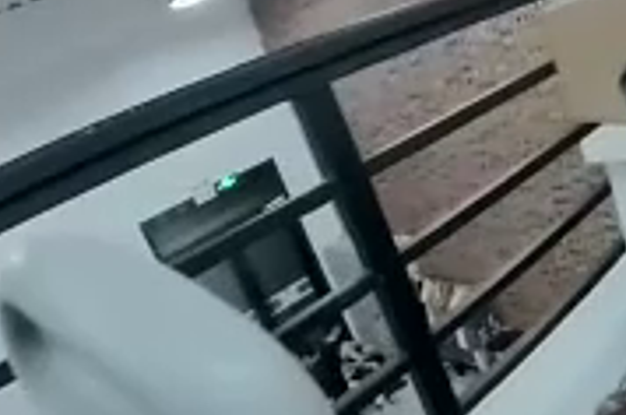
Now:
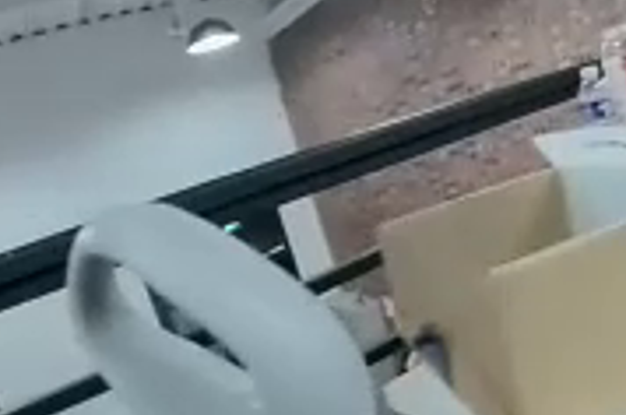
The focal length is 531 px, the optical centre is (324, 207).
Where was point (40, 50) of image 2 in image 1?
[17, 23]
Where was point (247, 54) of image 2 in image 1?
[228, 5]
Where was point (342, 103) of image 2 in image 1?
hidden
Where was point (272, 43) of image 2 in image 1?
out of view
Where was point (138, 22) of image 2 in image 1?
out of view
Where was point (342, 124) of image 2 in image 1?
hidden
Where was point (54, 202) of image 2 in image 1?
hidden
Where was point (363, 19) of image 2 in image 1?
out of view
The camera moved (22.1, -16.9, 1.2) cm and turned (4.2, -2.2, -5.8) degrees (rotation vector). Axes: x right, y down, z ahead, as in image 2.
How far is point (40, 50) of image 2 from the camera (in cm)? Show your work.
Same point in image 1: (17, 23)
Lens distortion: too large to triangulate
Depth ≈ 514.2 cm
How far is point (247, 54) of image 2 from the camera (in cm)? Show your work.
Same point in image 1: (228, 5)
Lens distortion: too large to triangulate
Depth ≈ 635.1 cm
